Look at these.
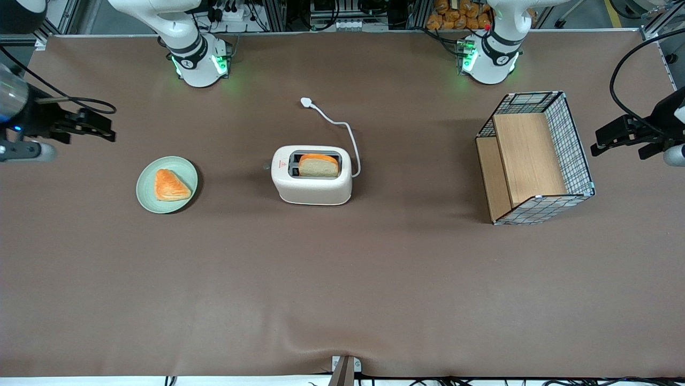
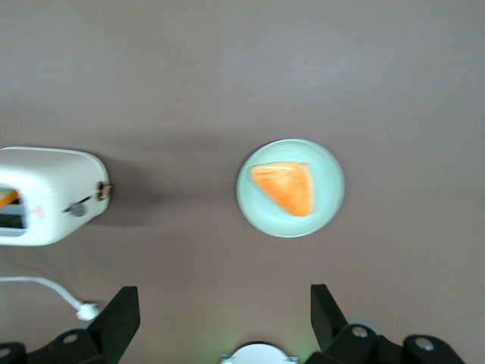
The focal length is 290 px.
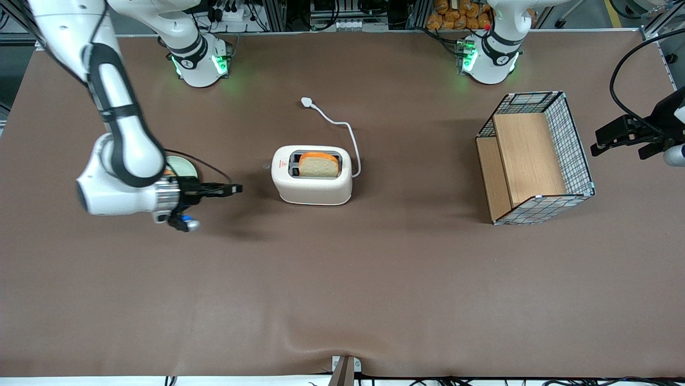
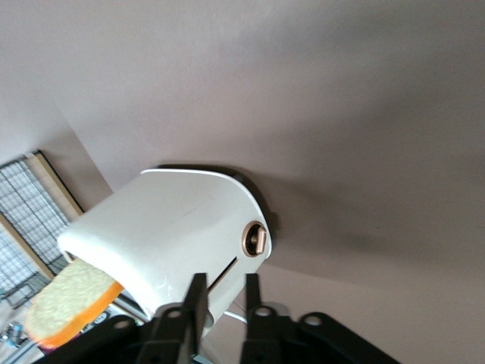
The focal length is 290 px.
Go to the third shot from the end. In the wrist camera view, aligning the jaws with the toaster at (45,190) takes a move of 11.6 inches to the left and 0.2 inches up.
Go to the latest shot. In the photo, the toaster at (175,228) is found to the left of the gripper.
